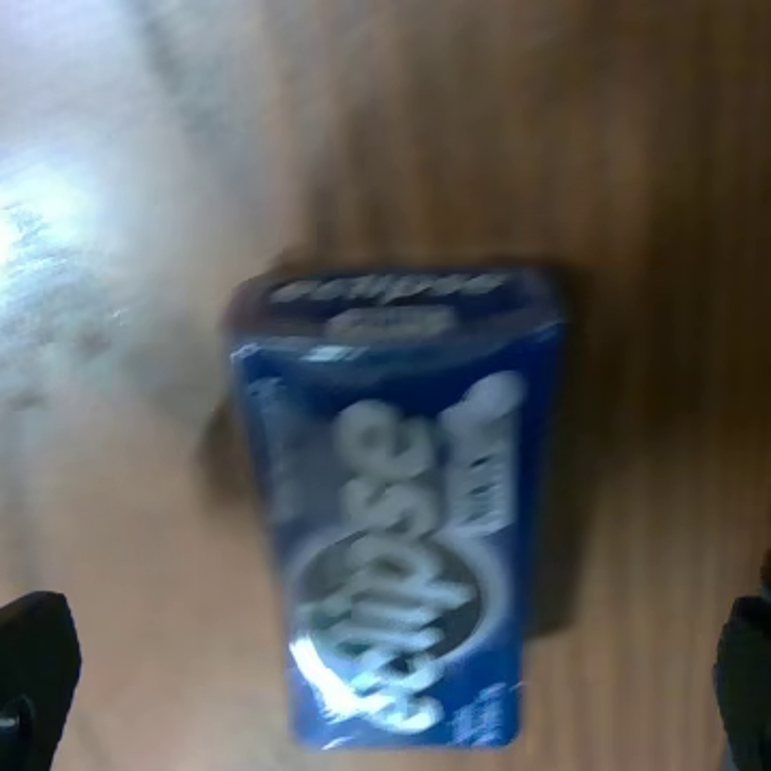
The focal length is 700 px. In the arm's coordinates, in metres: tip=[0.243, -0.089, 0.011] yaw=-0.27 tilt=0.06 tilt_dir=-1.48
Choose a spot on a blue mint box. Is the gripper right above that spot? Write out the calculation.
Blue mint box: at (392, 360)
Spot straight below the gripper: (383, 615)
Offset right in the picture ≈ 0.001 m
Offset up in the picture ≈ 0.040 m
Picture right, in the arm's axes = (cos(yaw), sin(yaw)) = (cos(-0.27), sin(-0.27)) = (0.964, -0.267)
Picture up, in the arm's axes = (-sin(yaw), cos(yaw)) = (0.267, 0.964)
Move = offset right · picture right + offset up · picture up = 0.001 · (0.964, -0.267) + 0.040 · (0.267, 0.964) = (0.012, 0.038) m
Target = tip + move = (0.243, -0.089) + (0.012, 0.038) = (0.255, -0.051) m
Distance to move = √(0.012² + 0.038²) = 0.040 m
Lined up (within 0.02 m)? 0.040 ≥ 0.02, so no
